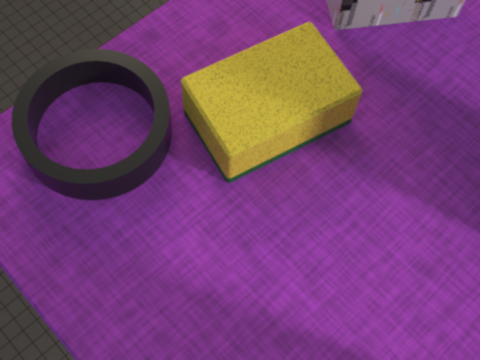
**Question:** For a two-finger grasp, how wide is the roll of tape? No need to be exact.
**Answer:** 0.09 meters

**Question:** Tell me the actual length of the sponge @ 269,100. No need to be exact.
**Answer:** 0.10 meters

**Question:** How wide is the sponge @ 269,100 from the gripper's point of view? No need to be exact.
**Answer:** 0.07 meters

